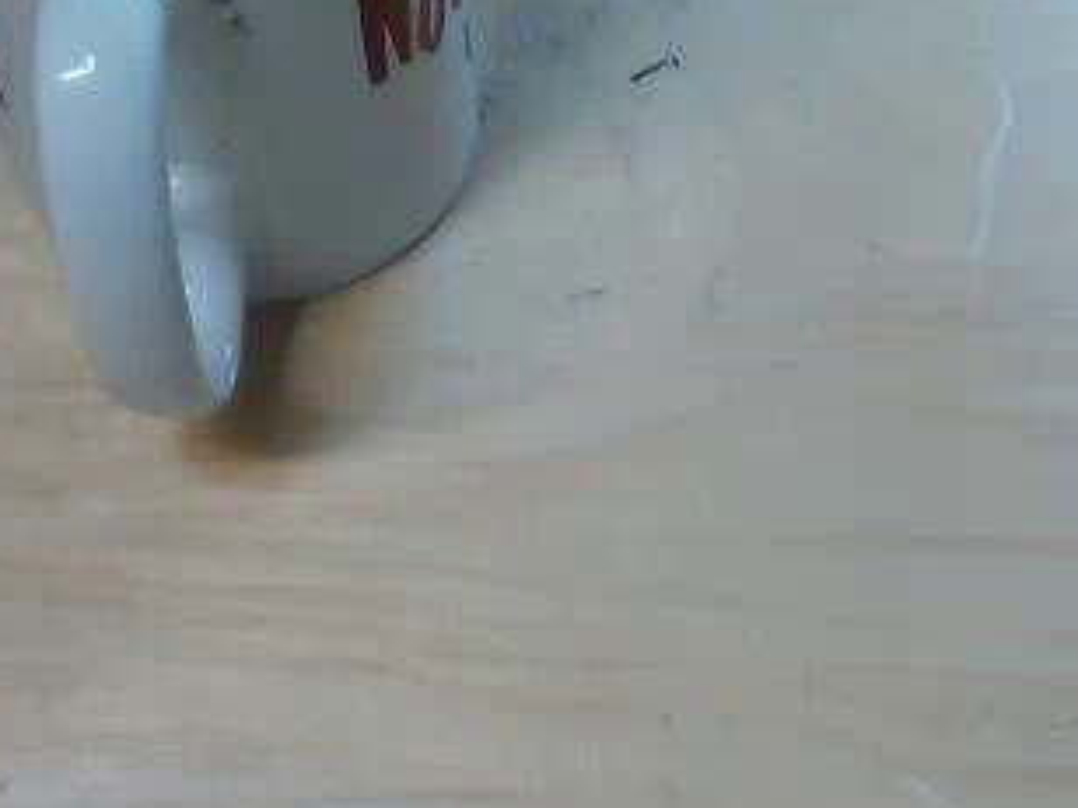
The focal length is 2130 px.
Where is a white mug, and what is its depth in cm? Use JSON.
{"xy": [222, 47], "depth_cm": 30.5}
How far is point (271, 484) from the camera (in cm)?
34.2
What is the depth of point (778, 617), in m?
0.331
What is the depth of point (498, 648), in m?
0.328
